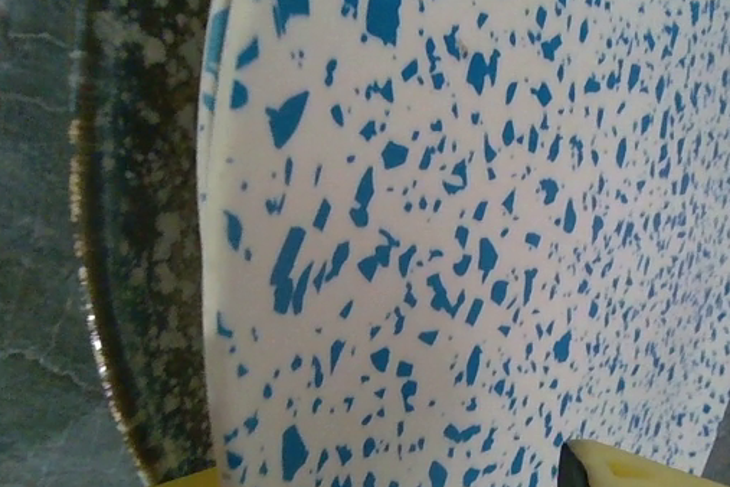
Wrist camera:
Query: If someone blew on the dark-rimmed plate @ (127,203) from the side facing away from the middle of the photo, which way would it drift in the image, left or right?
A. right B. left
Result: A.
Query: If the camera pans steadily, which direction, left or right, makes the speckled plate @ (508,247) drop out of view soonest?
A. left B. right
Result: A.
